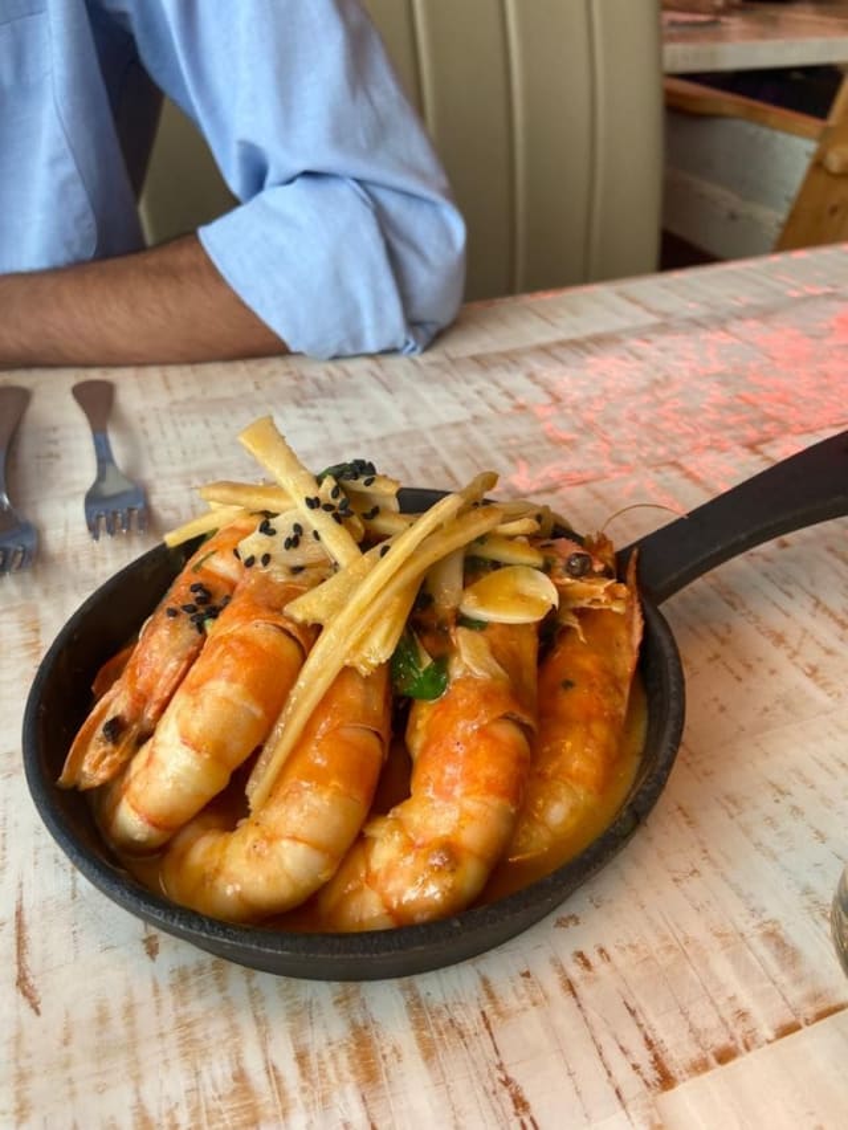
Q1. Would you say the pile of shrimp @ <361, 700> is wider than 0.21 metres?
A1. no

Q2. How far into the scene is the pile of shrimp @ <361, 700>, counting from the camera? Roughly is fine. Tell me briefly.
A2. Roughly 0.34 metres from the viewpoint.

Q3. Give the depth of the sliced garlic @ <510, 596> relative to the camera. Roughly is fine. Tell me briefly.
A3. About 0.36 metres from the camera.

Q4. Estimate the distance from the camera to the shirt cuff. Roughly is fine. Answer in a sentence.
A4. Its depth is about 0.59 metres.

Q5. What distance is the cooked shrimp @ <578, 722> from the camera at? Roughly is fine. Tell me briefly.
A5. 0.35 metres, roughly.

